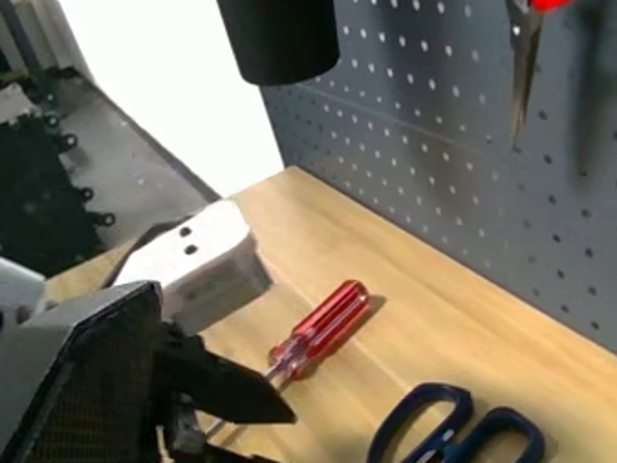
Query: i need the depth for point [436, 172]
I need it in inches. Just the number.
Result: 19.8
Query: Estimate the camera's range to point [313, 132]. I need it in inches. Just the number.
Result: 26.9
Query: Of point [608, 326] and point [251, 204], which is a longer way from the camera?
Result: point [251, 204]
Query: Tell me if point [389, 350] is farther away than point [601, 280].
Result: Yes.
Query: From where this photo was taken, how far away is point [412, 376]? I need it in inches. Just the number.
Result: 17.1
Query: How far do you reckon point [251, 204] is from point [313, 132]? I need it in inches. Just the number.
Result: 3.6
